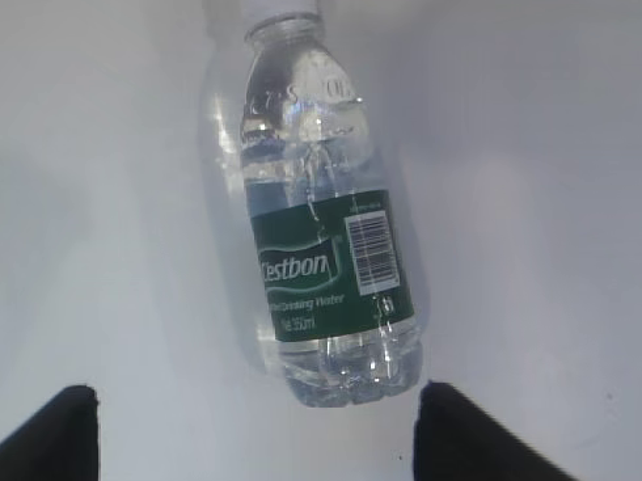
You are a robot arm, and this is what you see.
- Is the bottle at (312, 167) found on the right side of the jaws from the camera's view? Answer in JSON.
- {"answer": true}
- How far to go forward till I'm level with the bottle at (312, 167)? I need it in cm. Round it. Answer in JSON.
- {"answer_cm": 16}
